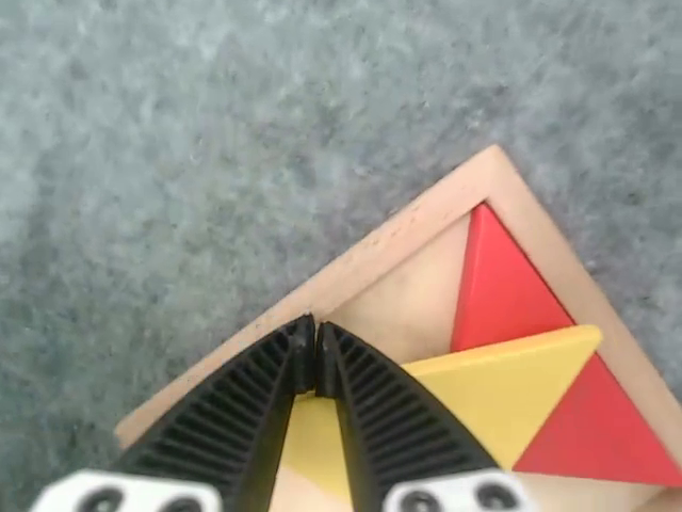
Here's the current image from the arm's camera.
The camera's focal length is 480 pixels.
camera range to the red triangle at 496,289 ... 12.1 cm.
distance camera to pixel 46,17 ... 12.1 cm.
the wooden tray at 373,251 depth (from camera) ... 12.0 cm.
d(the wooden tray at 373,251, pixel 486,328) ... 3.5 cm.
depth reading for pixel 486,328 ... 12.3 cm.
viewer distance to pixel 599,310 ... 12.3 cm.
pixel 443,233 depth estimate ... 12.3 cm.
